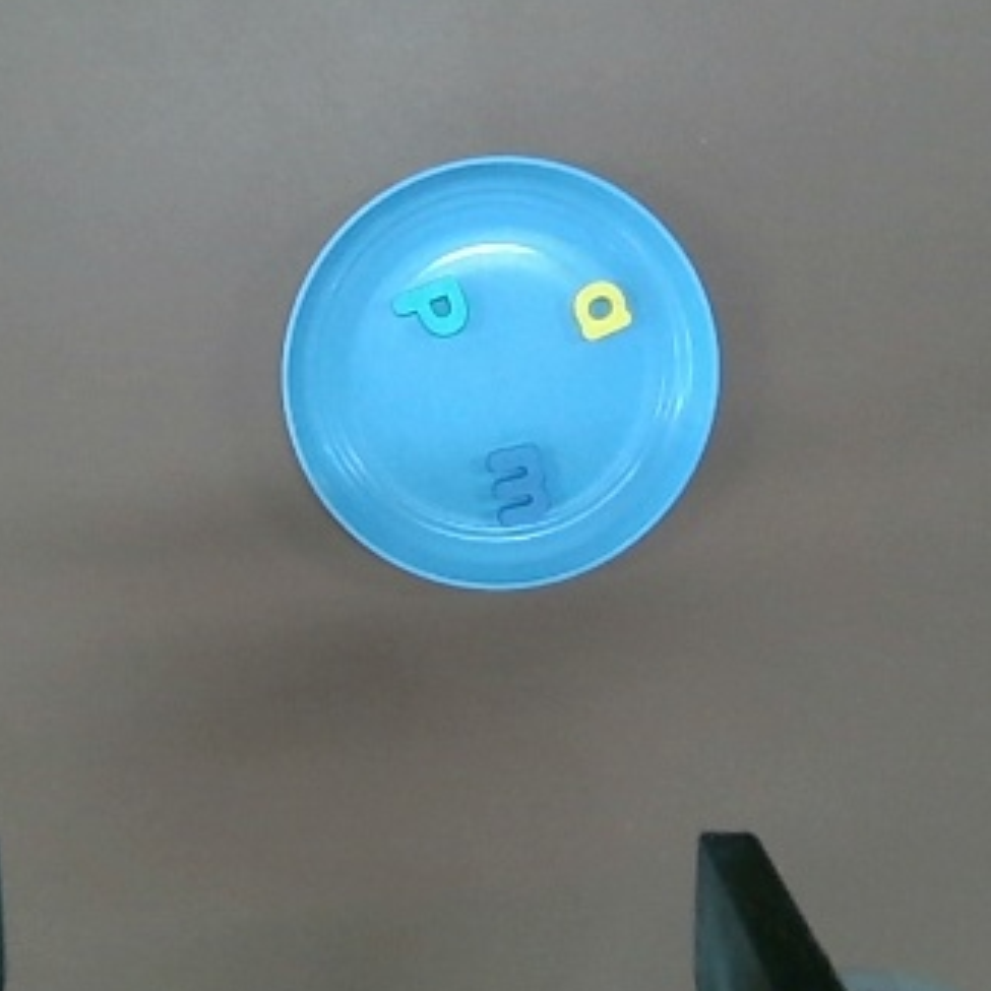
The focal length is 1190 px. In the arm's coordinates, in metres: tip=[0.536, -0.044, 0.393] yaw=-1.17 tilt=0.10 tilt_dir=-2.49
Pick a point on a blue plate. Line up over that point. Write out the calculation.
Blue plate: at (358, 446)
Spot straight below the gripper: (383, 390)
Offset right in the picture: about -0.012 m
Offset up in the picture: about -0.025 m
Picture right, in the arm's axes = (cos(yaw), sin(yaw)) = (cos(-1.17), sin(-1.17)) = (0.390, -0.921)
Picture up, in the arm's axes = (-sin(yaw), cos(yaw)) = (0.921, 0.390)
Move = offset right * picture right + offset up * picture up = -0.012 * (0.390, -0.921) + (-0.025) * (0.921, 0.390) = (-0.028, 0.001) m
New position = tip + move = (0.536, -0.044) + (-0.028, 0.001) = (0.508, -0.043) m
Length of the move = sqrt((-0.028)^2 + 0.001^2) = 0.028 m
Lined up before moving (within 0.02 m)? 0.028 >= 0.02, so no
